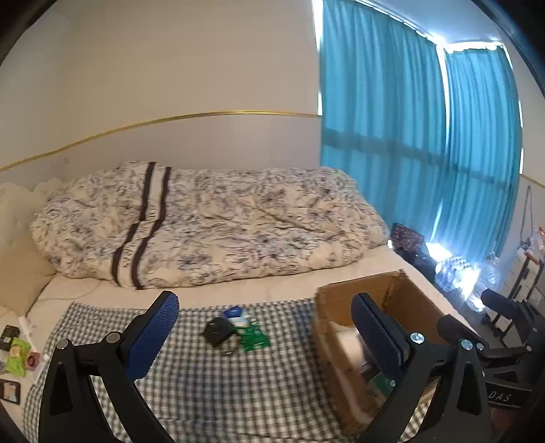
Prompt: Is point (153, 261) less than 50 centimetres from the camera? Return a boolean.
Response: false

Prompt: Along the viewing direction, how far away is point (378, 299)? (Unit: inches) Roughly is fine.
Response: Close to 17 inches.

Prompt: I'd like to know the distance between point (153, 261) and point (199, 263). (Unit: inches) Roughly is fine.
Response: It's about 6 inches.

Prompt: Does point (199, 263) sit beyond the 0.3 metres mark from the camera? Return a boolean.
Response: true

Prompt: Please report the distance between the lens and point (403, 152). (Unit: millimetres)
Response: Maybe 1467 millimetres.

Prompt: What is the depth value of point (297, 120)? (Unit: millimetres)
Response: 1208 millimetres or so.

